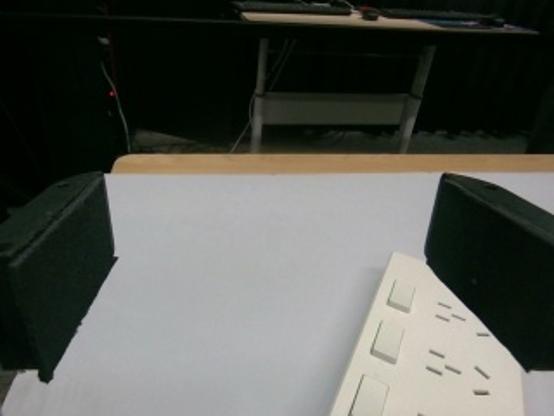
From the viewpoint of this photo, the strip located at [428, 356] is 8.9 in away.
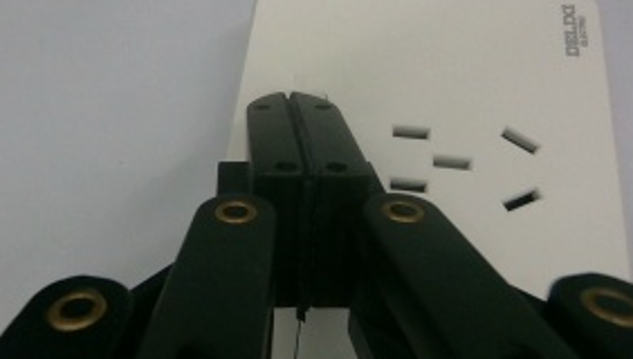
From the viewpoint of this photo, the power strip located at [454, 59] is 4.9 in away.
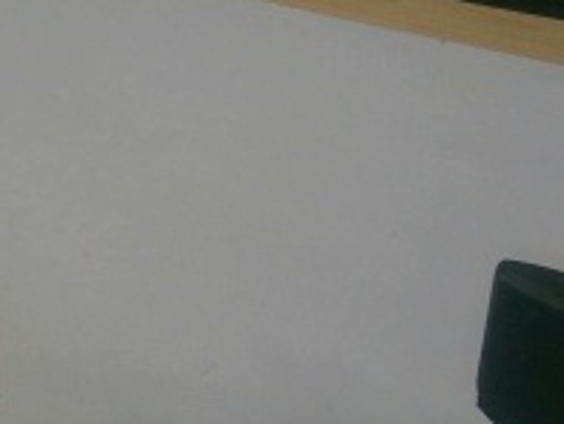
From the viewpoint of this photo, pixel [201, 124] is 11.9 in away.
